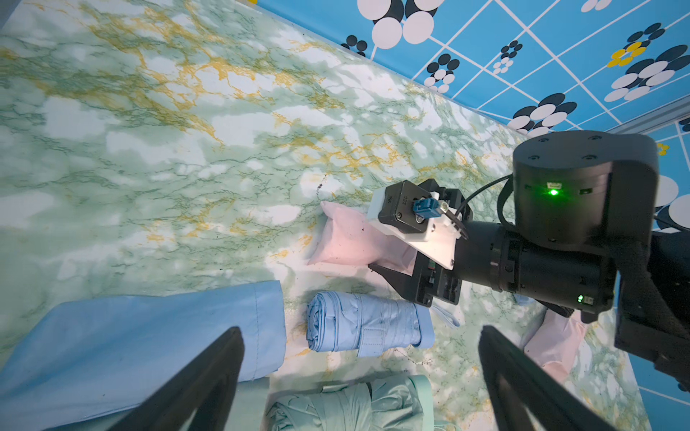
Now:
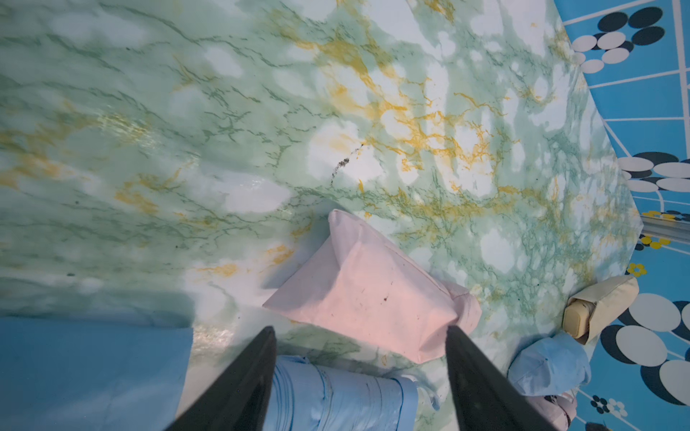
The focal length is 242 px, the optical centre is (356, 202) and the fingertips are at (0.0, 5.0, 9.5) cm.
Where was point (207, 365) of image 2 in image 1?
[291, 308]
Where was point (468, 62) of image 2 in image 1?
[362, 119]
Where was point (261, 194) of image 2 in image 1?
[286, 213]
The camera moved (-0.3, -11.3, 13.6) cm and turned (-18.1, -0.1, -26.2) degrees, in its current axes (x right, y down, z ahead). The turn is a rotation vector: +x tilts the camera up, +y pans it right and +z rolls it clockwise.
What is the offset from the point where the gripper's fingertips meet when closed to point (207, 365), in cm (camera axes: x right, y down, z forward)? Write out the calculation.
Same point in image 1: (291, 308)
Lens distortion: small
Without the rotation = (291, 308) rotated by (18.1, 0.1, 26.2) degrees = (274, 192)
Shift in y = 192 − 365 = -173 px
Pixels from centre = 192 − 202 = -10 px
Depth = (focal length × move down − pixels from centre × move ahead) / shift = (242 × (-11.3) − (-10) × 13.6) / (-173) = (-2734.6 − (-136)) / (-173) = -2598.6 / (-173) = 15.0 cm
Right of the camera ≈ -9.3 cm
Down from the camera ≈ 9.5 cm
From the fingertips = (right, down, depth) − fingertips = (-9.3, 9.5, 15.0) − (0.0, 5.0, 9.5) = (-9.3, 4.5, 5.5) cm
Is that point where the fingertips would close? no
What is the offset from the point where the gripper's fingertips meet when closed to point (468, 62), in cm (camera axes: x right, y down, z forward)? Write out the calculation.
Same point in image 1: (362, 119)
Lens distortion: small, but non-square pixels can throw off triangulation
Estimated depth ≈ 21.3 cm
Right of the camera ≈ 9.9 cm
Down from the camera ≈ -11.6 cm
From the fingertips = (right, down, depth) − fingertips = (9.9, -11.6, 21.3) − (0.0, 5.0, 9.5) = (9.9, -16.6, 11.8) cm
Is that point where the fingertips would close? no
